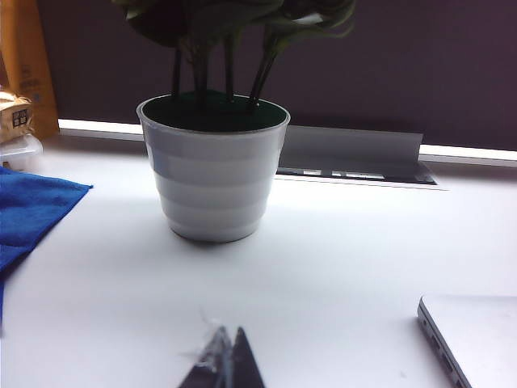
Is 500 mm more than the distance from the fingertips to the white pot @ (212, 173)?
yes
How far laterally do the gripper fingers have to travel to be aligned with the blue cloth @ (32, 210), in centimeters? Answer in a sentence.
To line the gripper up with the blue cloth @ (32, 210), it needs to move 26.2 cm to the left.
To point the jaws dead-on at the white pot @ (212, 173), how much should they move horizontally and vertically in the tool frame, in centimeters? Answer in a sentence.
The alignment correction needed for the white pot @ (212, 173) in the tool frame is 4.4 cm to the left and 7.1 cm down.
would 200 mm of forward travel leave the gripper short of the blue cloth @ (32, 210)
yes
